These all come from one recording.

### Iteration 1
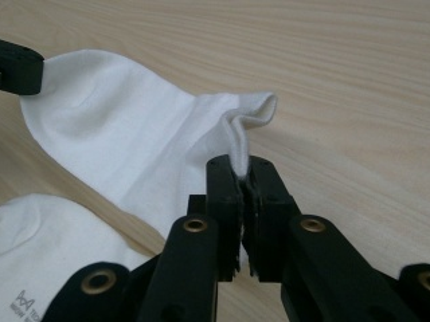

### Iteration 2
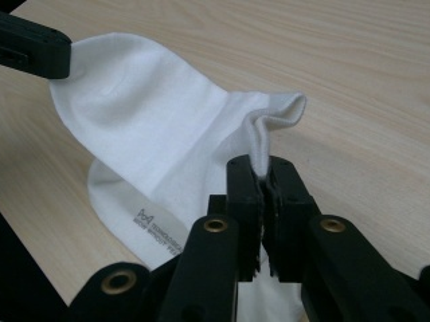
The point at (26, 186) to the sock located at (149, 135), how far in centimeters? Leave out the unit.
13.5
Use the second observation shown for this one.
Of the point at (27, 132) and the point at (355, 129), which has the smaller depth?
point at (355, 129)
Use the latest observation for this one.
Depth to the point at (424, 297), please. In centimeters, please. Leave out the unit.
5.3
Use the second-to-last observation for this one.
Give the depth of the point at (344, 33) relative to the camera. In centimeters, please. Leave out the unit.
22.1
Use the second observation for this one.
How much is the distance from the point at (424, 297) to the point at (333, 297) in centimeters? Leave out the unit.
1.8
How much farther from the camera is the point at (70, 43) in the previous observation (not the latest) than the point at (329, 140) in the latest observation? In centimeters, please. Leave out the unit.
10.8
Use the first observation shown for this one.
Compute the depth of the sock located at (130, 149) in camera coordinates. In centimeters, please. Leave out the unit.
18.1
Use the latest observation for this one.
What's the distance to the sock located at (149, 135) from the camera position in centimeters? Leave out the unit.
18.2
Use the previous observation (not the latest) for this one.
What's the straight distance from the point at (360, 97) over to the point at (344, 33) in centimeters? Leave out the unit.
6.4
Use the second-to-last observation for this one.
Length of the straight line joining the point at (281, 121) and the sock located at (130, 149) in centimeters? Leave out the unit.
9.8
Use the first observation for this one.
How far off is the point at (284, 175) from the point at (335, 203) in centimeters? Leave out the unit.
3.2
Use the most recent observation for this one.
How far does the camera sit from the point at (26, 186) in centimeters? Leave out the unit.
24.5
